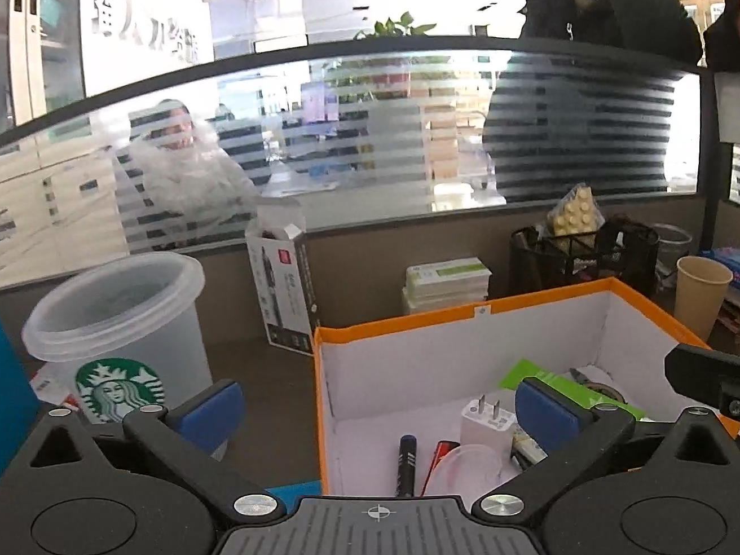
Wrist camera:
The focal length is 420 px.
Question: How far away from the viewer does the dark pen at pixel <406, 463> sit (cm)?
Answer: About 31.3 centimetres.

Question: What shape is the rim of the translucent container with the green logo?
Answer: Its rim is round, appearing as an oval from this angle.

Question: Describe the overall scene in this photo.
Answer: A gripper reaches over an office desk holding a white box with an orange rim, which contains a few small items such as a plug adapter and a dark pen. A translucent bucket with a Starbucks logo stands to the left, and cartons and a dark mesh organizer sit at the back. Behind the desk is a glass partition with horizontal stripes, with cabinets beyond it.

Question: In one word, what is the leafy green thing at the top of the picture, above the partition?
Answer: Plant

Question: Next: overall length of the tall carton at pixel <283, 286>. (Unit: cm)
Answer: About 17.4 centimetres.

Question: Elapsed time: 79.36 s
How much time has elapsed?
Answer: 79.36 seconds

